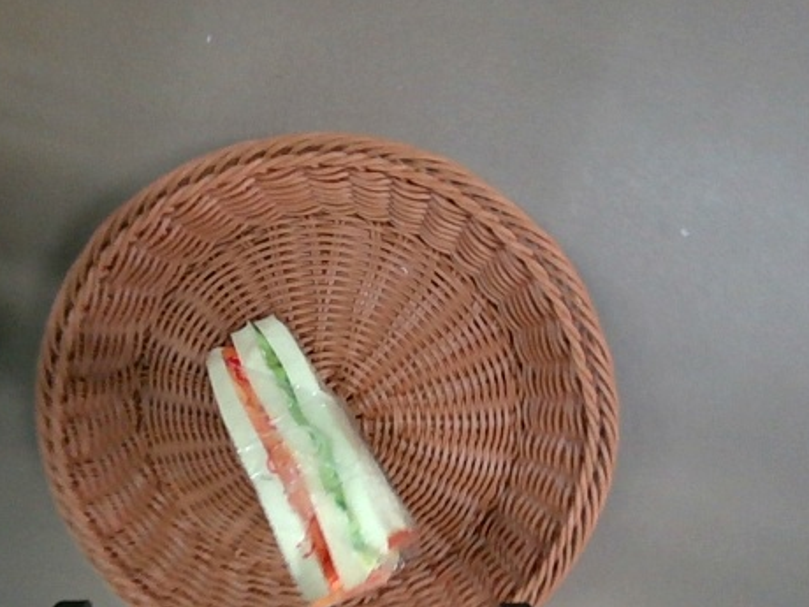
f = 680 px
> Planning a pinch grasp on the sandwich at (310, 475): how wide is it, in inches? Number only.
2.0
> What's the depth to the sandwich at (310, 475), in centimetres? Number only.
30.1
